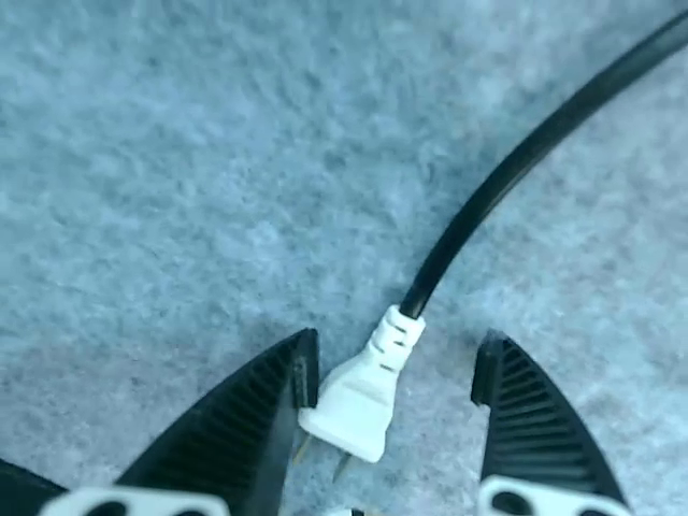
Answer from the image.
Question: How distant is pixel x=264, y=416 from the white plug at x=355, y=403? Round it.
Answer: I'd say 3 centimetres.

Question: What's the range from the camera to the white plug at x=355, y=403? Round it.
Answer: Somewhere near 12 centimetres.

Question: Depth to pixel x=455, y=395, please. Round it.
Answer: I'd say 13 centimetres.

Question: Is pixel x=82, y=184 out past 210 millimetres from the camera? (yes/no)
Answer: No

